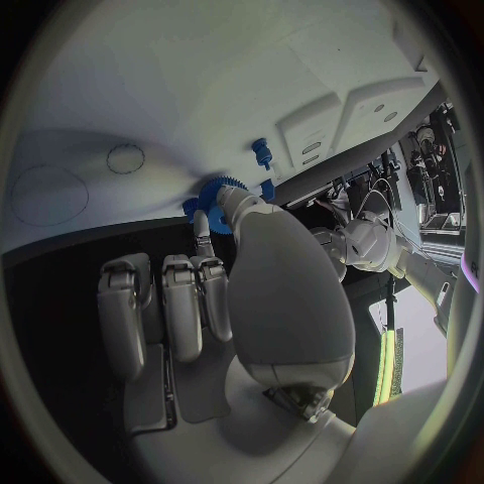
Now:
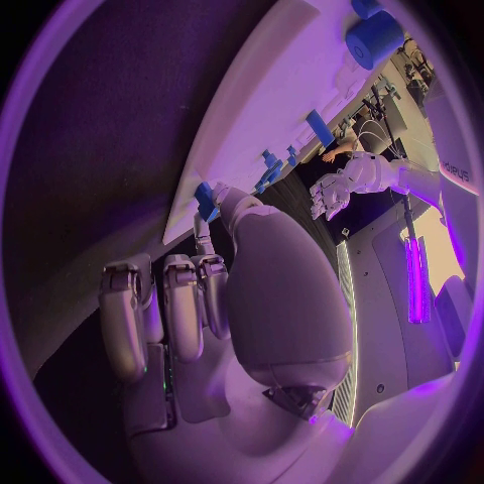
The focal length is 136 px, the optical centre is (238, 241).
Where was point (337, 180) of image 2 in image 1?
[333, 242]
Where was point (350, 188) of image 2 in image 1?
[348, 259]
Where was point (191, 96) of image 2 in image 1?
moved
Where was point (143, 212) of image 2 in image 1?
moved
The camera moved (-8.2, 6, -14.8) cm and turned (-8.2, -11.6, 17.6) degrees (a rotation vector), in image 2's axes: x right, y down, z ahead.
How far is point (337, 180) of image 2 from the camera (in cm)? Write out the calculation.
In image 1: (333, 242)
Lens distortion: too large to triangulate
Depth by eye ≈ 35.2 cm
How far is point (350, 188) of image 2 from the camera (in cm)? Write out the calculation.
In image 1: (348, 259)
Lens distortion: too large to triangulate
Depth by eye ≈ 33.1 cm
